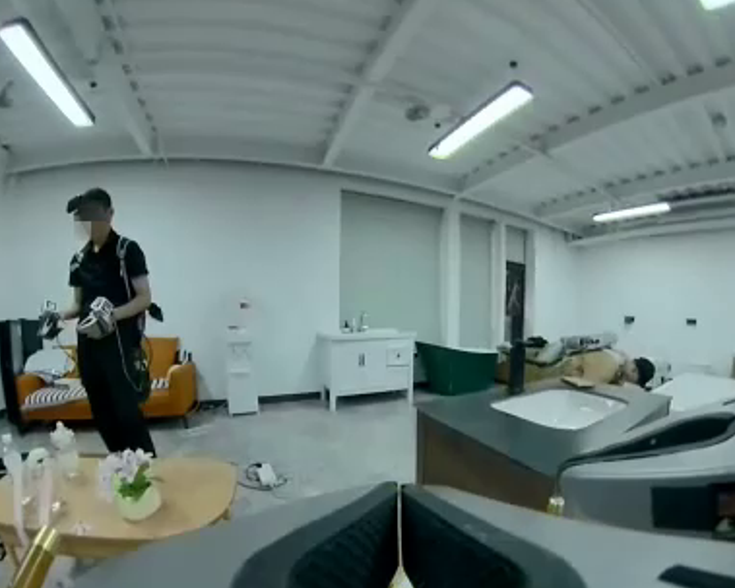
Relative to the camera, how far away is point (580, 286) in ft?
16.272

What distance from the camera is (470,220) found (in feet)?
14.369

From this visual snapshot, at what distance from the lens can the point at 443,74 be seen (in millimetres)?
2054

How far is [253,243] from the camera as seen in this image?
10.310 feet

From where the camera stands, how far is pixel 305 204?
338.0 centimetres

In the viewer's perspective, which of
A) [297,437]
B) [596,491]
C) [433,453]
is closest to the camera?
[596,491]

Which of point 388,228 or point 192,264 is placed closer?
point 192,264

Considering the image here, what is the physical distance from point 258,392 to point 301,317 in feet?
3.168

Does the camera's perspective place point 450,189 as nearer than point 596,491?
No

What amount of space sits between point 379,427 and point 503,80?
307.3cm

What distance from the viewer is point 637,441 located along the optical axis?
0.101m

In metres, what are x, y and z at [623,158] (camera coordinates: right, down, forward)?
(2.863, -1.707, 2.603)

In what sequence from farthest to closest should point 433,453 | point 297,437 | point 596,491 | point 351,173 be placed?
point 351,173 → point 297,437 → point 433,453 → point 596,491

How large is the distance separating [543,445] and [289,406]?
9.506 feet

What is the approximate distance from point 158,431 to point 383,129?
355.9cm

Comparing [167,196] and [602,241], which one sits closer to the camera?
[167,196]

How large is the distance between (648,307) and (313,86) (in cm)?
563.1

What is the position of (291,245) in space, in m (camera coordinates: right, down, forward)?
(-0.842, -0.550, 3.291)

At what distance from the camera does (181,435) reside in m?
2.094

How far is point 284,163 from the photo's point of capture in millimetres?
3171

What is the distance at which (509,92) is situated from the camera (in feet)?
5.674

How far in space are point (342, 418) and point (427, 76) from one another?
3.042 metres

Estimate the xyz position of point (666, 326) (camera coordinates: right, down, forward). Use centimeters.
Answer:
(483.0, 33.0, 340.4)
